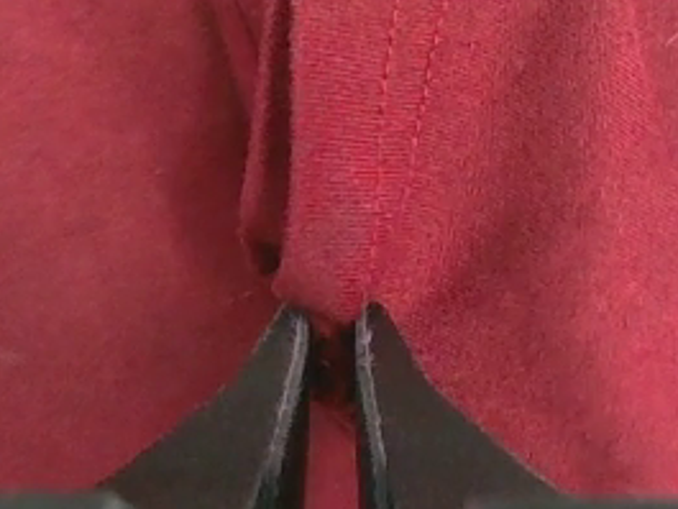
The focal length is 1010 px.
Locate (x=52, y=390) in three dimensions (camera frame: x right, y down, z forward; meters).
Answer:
(-0.046, 0.021, 0.161)

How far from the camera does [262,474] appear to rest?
86mm

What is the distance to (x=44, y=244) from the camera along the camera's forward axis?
15.7cm

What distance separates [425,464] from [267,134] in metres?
0.075

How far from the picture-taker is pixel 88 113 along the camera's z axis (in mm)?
155

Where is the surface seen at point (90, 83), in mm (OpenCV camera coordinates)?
(-39, -27, 155)

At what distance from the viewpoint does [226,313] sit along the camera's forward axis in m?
0.163

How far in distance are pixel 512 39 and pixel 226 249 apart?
0.056 meters

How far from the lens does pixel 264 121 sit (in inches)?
5.98

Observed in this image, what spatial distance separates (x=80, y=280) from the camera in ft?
0.521

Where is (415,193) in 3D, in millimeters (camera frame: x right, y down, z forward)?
(12, -9, 153)

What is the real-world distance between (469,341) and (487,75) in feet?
0.136

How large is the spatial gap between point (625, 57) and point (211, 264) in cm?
7.3

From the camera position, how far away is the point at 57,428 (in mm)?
163

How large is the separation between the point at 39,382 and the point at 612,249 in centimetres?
9.2

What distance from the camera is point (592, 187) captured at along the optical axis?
0.153m

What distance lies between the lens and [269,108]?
0.152 m

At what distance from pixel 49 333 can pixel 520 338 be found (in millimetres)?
74

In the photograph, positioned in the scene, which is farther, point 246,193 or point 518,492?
point 246,193
